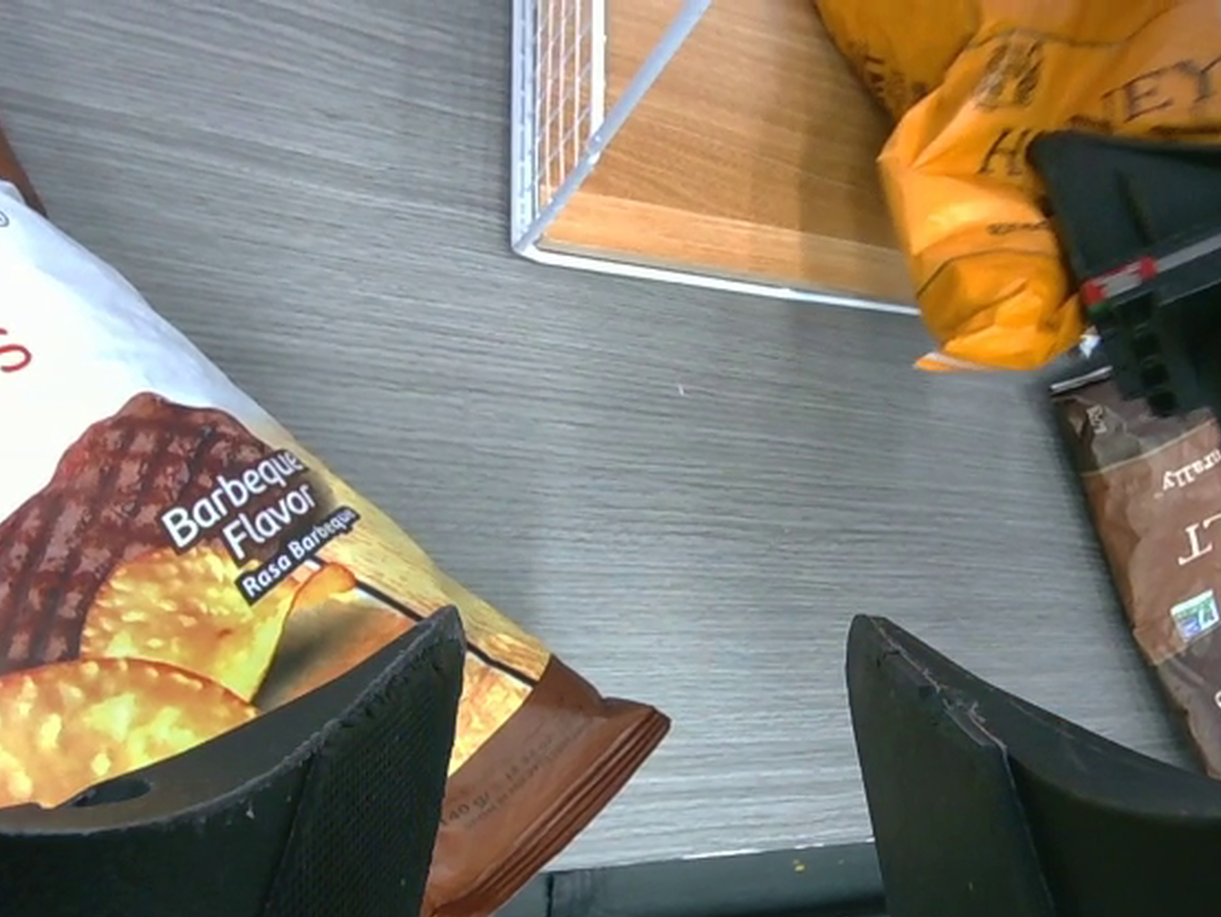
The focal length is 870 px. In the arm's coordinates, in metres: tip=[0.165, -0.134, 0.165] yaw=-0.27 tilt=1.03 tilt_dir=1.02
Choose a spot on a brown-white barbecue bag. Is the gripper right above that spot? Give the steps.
Brown-white barbecue bag: at (155, 574)
Where the gripper would land: (532, 630)
Gap right in the image ≈ -0.084 m
Gap up in the image ≈ 0.013 m
Image right, in the arm's axes = (cos(yaw), sin(yaw)) = (cos(-0.27), sin(-0.27)) = (0.964, -0.267)
Image up, in the arm's axes = (-sin(yaw), cos(yaw)) = (0.267, 0.964)
Move = gap right * image right + gap up * image up = -0.084 * (0.964, -0.267) + 0.013 * (0.267, 0.964) = (-0.078, 0.035) m
New position = tip + move = (0.165, -0.134) + (-0.078, 0.035) = (0.087, -0.099) m
Length of the move = sqrt((-0.078)^2 + 0.035^2) = 0.085 m
Lined up (within 0.02 m)? 0.085 >= 0.02, so no
